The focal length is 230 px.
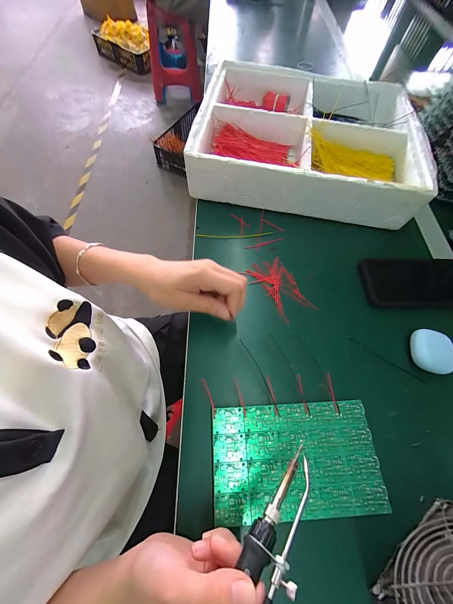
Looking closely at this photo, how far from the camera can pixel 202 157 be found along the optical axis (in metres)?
0.340

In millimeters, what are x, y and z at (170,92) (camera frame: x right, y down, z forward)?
(-493, -1854, 1995)

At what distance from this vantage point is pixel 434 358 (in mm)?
283

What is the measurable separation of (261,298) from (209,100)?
0.363 metres

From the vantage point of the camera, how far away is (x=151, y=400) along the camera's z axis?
392 mm

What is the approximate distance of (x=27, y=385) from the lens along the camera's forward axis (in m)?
0.163

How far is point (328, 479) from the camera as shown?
0.764 ft

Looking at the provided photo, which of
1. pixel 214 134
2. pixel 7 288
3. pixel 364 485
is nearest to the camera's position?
pixel 7 288

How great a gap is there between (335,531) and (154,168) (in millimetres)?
2001

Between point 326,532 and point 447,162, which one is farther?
point 447,162

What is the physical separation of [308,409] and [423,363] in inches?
6.62

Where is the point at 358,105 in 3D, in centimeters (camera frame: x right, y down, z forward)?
(26.4, -39.4, 45.1)

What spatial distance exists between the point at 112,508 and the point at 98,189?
1.983 m

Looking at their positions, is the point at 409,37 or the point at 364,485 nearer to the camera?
the point at 364,485

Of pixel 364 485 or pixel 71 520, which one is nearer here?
pixel 71 520

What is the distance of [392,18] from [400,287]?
184.7 cm

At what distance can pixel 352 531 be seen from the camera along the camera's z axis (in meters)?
0.233

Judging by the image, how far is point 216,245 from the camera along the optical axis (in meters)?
0.370

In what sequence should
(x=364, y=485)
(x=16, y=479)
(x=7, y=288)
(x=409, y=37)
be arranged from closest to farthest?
(x=16, y=479), (x=7, y=288), (x=364, y=485), (x=409, y=37)

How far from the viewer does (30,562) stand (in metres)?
0.159

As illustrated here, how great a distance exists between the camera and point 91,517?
0.711ft

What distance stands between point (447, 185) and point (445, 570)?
0.548 meters

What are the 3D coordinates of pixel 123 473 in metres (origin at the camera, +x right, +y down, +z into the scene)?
(-0.122, 0.202, 0.265)
